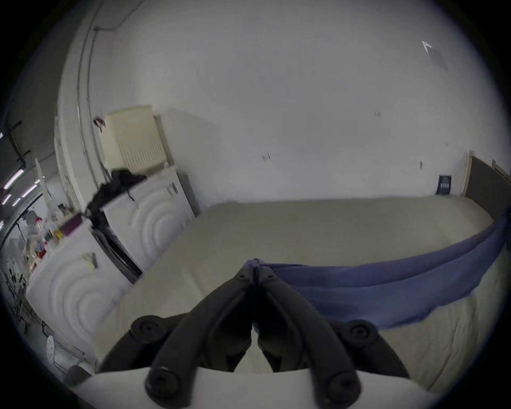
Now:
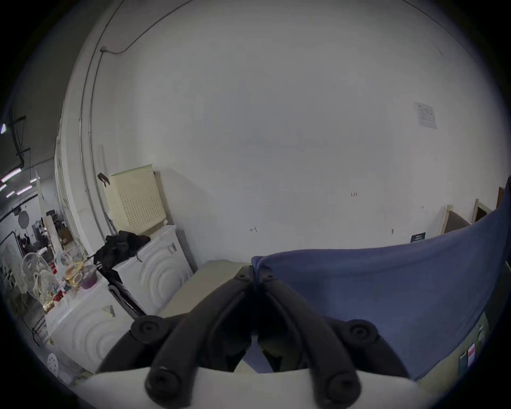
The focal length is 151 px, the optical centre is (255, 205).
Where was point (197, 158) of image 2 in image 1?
[202, 86]
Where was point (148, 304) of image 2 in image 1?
[140, 253]
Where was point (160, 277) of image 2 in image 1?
[157, 223]
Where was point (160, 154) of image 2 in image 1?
[162, 94]
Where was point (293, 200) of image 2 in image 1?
[314, 121]
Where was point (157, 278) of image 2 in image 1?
[153, 224]
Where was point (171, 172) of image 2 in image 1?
[173, 108]
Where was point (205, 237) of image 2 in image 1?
[210, 177]
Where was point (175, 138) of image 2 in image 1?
[178, 73]
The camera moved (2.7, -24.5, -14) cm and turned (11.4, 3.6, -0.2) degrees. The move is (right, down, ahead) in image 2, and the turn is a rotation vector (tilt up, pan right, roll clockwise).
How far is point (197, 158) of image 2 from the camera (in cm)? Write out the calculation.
Match in image 1: (202, 86)
Lens distortion: too large to triangulate
Depth by eye ≈ 92.1 cm
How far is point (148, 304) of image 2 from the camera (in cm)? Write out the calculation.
Match in image 1: (140, 253)
Lens distortion: too large to triangulate
Depth by eye ≈ 66.0 cm
